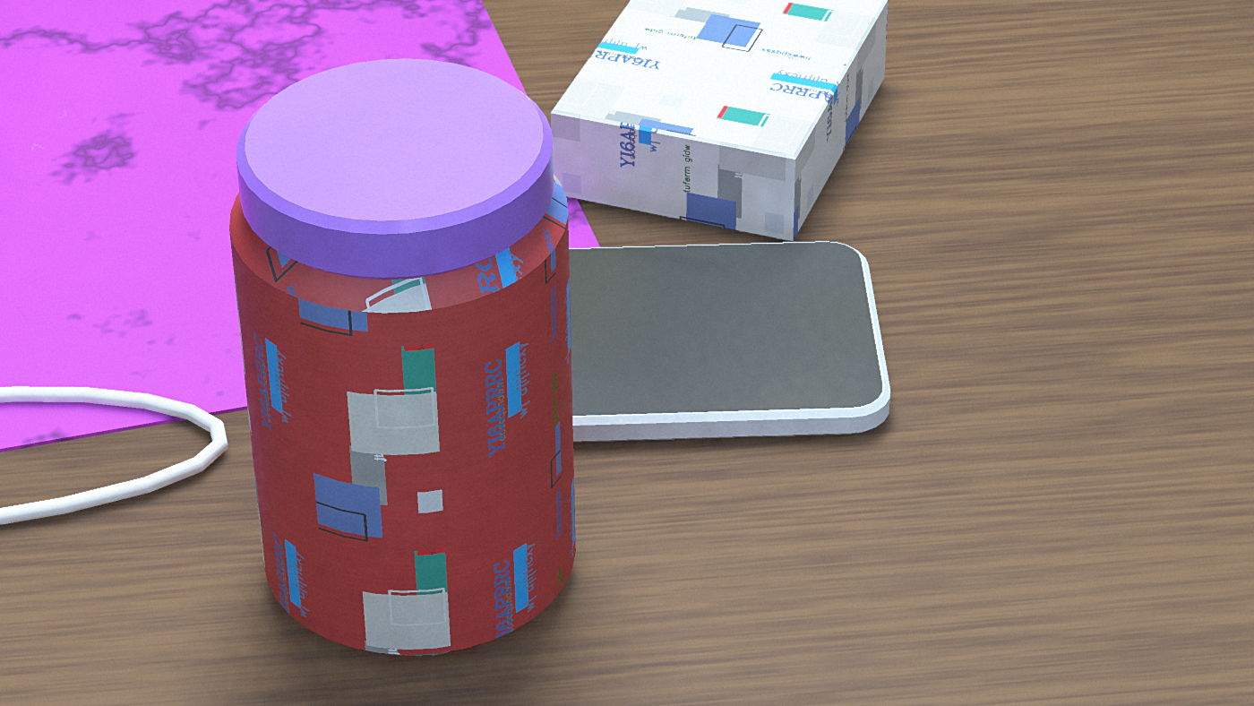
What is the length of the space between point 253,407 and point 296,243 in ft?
0.187

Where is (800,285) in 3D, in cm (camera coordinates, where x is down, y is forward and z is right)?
(-1.8, 81.5, 4.6)

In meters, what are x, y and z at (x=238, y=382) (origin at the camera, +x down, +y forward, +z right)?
(0.008, 0.796, -0.100)

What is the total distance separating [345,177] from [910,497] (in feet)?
0.598

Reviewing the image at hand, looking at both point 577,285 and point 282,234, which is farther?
point 577,285

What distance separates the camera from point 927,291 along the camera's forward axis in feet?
2.716

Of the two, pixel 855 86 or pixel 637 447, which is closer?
pixel 637 447

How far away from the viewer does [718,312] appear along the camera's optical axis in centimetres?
80.5

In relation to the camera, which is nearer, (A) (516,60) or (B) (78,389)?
(B) (78,389)

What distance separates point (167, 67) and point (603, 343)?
20.0 cm

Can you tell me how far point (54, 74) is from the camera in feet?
3.011

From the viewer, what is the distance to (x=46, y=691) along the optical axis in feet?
2.313

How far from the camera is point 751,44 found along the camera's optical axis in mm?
874

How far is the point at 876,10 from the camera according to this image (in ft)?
2.916

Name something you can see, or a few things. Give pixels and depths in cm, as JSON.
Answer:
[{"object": "box", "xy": [720, 108], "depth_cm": 84.7}]

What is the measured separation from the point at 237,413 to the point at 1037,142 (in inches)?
9.86

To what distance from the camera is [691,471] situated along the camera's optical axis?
2.517 ft

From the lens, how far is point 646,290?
81.3 cm
